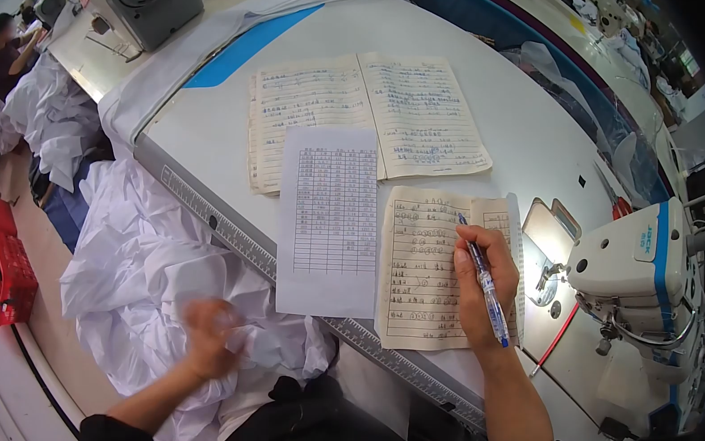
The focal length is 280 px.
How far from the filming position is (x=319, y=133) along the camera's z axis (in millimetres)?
302

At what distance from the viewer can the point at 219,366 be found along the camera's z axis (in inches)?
11.94

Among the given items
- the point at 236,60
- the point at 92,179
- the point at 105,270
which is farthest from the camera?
the point at 92,179

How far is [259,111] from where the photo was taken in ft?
1.014

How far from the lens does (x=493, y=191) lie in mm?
321

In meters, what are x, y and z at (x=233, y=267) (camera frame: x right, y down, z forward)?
(-0.186, 0.074, 0.404)

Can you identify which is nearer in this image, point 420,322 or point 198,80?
point 420,322

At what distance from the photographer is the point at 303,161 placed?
0.960 feet

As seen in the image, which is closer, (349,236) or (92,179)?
(349,236)

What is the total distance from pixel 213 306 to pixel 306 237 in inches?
6.16

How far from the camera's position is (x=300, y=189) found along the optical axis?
28.7 centimetres

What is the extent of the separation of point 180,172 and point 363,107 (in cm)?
23.8

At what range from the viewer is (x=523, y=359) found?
10.29 inches

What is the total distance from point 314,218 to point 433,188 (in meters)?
0.138

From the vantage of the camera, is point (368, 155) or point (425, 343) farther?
point (368, 155)

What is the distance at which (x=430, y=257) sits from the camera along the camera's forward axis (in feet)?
0.919

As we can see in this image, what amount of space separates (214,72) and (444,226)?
0.375 metres

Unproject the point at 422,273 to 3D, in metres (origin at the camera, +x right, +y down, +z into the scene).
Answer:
(0.074, 0.054, 0.279)

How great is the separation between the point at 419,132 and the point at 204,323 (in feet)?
1.169

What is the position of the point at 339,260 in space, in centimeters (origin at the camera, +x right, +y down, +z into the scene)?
(-1.3, 4.1, 27.9)

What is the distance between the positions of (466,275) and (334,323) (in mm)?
144

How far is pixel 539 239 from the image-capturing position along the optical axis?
30.1cm

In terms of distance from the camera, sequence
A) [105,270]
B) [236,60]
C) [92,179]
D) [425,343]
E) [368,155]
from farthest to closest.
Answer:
[92,179], [105,270], [236,60], [368,155], [425,343]
